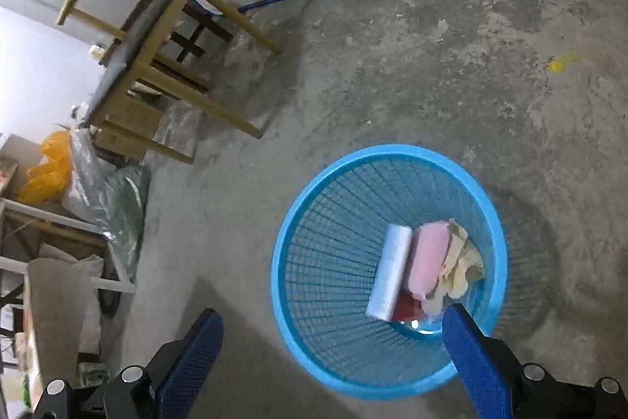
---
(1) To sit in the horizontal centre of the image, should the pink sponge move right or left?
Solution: Left.
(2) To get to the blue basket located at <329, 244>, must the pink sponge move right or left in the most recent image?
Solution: Left.
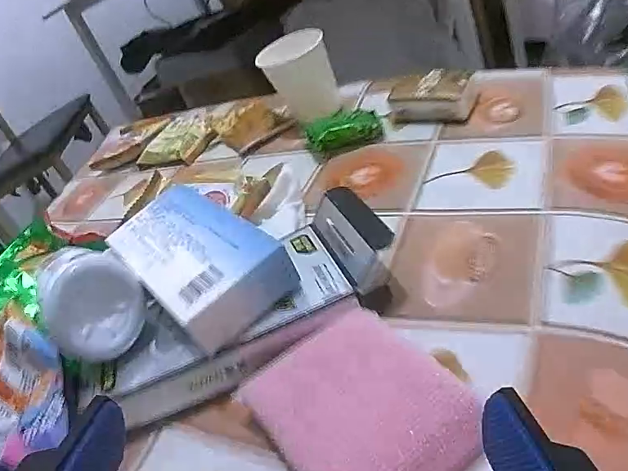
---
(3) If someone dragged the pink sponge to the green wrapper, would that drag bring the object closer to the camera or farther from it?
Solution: Farther.
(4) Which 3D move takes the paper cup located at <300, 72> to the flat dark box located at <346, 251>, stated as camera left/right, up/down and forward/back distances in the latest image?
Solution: Right: 3 cm; down: 18 cm; back: 17 cm.
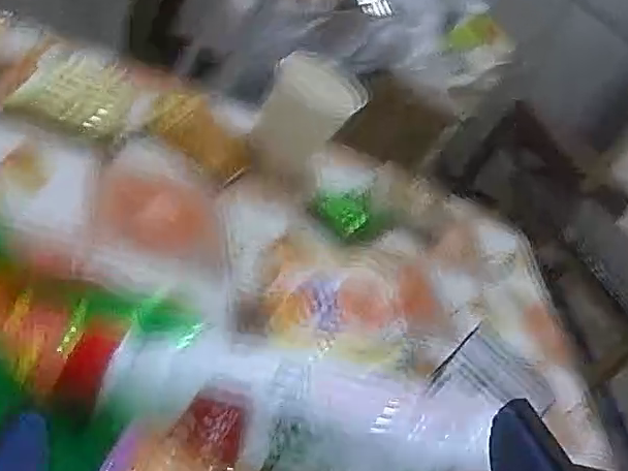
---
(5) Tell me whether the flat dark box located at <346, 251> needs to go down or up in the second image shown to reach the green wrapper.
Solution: Up.
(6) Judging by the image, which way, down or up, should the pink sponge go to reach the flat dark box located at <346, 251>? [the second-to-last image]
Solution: Up.
